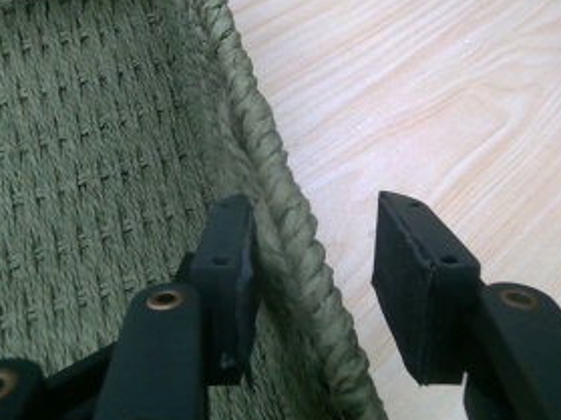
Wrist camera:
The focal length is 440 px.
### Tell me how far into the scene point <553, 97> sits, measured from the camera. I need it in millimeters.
236 mm

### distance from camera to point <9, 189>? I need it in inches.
6.9 in

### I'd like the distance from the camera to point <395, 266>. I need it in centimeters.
9.1 cm

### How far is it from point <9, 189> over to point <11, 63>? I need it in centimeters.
6.0 cm

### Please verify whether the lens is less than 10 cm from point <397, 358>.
no

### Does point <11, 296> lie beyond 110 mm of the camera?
yes

